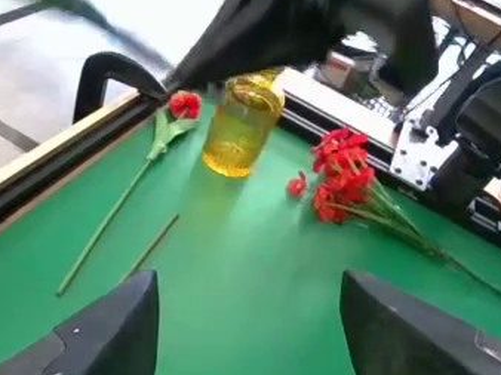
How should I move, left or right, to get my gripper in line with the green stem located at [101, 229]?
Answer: Left, as far as I can tell.
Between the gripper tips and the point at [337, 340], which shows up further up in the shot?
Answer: The gripper tips are further up in the shot.
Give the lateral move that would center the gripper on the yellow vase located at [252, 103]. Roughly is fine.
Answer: 3 centimeters right, approximately.
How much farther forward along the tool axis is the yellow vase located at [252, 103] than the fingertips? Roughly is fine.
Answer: The yellow vase located at [252, 103]: 40 centimeters.
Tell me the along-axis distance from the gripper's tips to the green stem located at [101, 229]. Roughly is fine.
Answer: Something like 29 centimeters.
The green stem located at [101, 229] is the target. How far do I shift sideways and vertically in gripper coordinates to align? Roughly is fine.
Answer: Move 10 centimeters left and 10 centimeters down.
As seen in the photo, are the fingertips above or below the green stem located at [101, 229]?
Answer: In the photo, the fingertips are below the green stem located at [101, 229].
